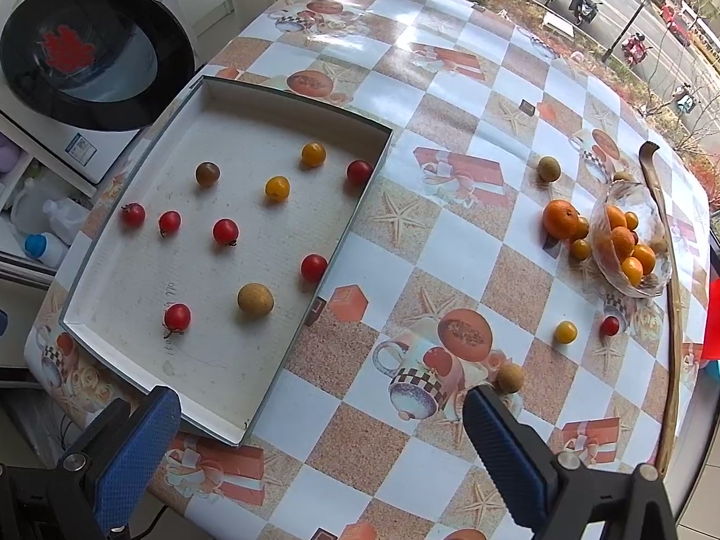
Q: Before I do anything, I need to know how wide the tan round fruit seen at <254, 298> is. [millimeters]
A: 29 mm
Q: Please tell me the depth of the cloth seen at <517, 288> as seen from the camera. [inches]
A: 10.7 in
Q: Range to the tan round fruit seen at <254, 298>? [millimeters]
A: 252 mm
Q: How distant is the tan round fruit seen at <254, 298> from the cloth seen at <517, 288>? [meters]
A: 0.229 m
